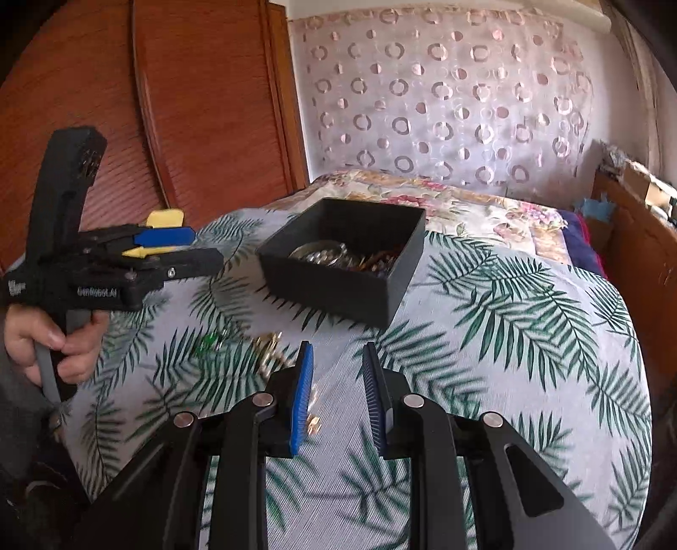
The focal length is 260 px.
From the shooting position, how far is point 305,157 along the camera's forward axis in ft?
7.53

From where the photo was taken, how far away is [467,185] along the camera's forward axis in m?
1.80

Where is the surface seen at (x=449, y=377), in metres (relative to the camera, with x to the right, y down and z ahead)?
(0.081, 0.074, 0.169)

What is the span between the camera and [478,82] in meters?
1.27

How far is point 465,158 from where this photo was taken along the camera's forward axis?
5.523ft

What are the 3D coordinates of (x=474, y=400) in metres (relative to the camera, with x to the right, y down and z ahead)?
(0.095, 0.087, 0.150)

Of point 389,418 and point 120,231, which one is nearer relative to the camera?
point 389,418

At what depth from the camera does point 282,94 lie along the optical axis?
1129 mm

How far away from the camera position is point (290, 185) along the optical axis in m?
1.41

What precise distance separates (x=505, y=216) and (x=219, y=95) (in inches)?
53.12

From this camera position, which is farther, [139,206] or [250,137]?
[250,137]

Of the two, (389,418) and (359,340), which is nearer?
(389,418)

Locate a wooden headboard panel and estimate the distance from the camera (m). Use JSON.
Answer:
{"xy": [168, 105], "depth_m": 0.652}

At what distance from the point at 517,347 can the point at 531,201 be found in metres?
2.04

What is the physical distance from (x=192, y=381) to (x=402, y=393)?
18.8 cm

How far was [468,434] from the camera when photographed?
0.06m

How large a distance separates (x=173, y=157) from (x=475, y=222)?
1.20m

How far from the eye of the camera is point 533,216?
96.0cm

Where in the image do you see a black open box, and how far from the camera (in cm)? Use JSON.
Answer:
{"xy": [339, 288], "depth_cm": 20.7}
